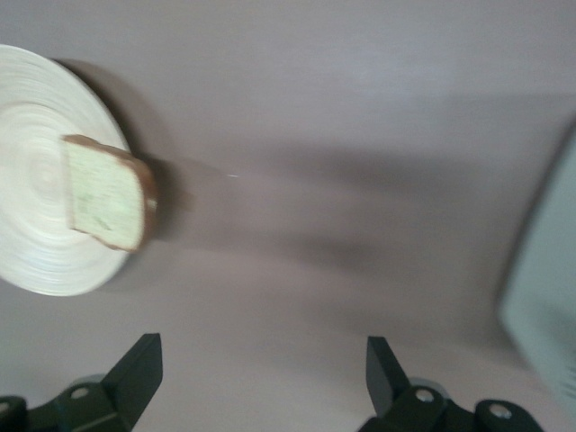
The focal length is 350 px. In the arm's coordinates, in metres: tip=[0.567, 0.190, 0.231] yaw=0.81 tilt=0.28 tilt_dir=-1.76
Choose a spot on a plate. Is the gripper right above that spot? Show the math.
Plate: at (49, 258)
Where the gripper would land: (328, 216)
Error right in the image ≈ -0.368 m
Error up in the image ≈ -0.069 m
Image right, in the arm's axes = (cos(yaw), sin(yaw)) = (cos(0.81), sin(0.81)) = (0.689, 0.724)
Image up, in the arm's axes = (-sin(yaw), cos(yaw)) = (-0.724, 0.689)
Move = error right * image right + error up * image up = -0.368 * (0.689, 0.724) + (-0.069) * (-0.724, 0.689) = (-0.204, -0.314) m
Target = tip + move = (0.567, 0.190) + (-0.204, -0.314) = (0.363, -0.124) m
Distance to move = sqrt((-0.204)^2 + (-0.314)^2) = 0.374 m
Lined up (within 0.02 m)? 0.374 >= 0.02, so no
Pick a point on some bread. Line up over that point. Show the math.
Bread: at (111, 184)
Where the gripper would land: (328, 216)
Error right in the image ≈ -0.219 m
Error up in the image ≈ 0.041 m
Image right, in the arm's axes = (cos(yaw), sin(yaw)) = (cos(0.81), sin(0.81)) = (0.689, 0.724)
Image up, in the arm's axes = (-sin(yaw), cos(yaw)) = (-0.724, 0.689)
Move = error right * image right + error up * image up = -0.219 * (0.689, 0.724) + 0.041 * (-0.724, 0.689) = (-0.181, -0.130) m
Target = tip + move = (0.567, 0.190) + (-0.181, -0.130) = (0.386, 0.060) m
Distance to move = sqrt((-0.181)^2 + (-0.130)^2) = 0.223 m
Already lined up (within 0.02 m)? 0.223 >= 0.02, so no
